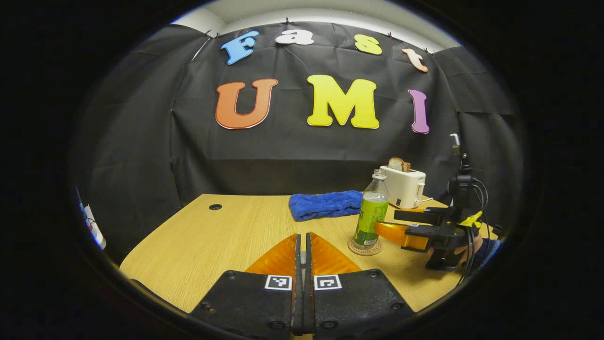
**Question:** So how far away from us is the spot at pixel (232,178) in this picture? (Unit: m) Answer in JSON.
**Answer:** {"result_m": 0.630}

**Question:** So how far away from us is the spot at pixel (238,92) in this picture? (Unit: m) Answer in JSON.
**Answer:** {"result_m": 0.593}

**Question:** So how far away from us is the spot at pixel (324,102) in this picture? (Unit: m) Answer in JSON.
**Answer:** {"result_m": 0.611}

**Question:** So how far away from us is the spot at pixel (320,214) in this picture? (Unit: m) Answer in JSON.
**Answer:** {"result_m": 0.446}

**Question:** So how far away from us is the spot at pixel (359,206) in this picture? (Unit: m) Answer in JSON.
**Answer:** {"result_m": 0.477}

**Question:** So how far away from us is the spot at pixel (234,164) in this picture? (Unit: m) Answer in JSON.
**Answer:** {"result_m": 0.618}

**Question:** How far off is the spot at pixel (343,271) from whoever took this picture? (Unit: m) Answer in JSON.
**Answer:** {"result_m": 0.075}

